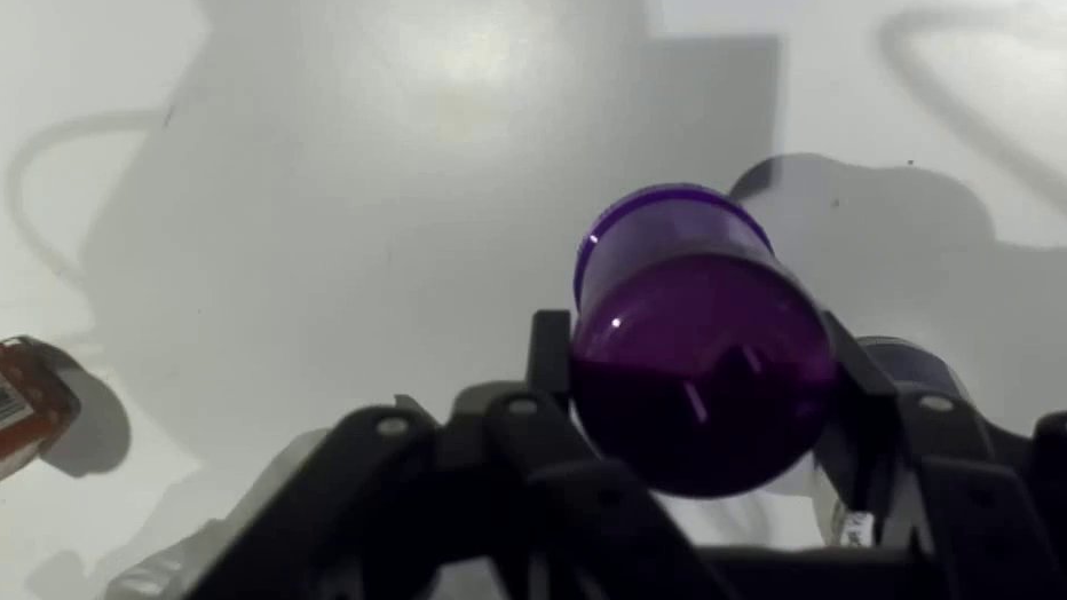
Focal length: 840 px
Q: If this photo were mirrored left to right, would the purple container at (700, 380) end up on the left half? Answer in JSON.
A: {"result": "yes"}
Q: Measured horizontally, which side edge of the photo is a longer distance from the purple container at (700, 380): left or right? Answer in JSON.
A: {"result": "left"}
